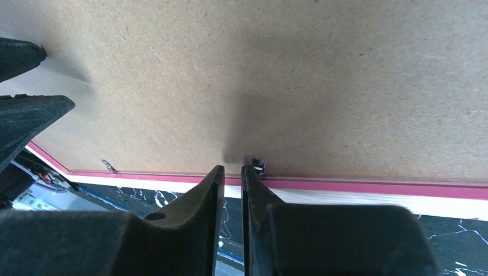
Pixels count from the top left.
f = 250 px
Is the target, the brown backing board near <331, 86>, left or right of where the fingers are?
Right, no doubt.
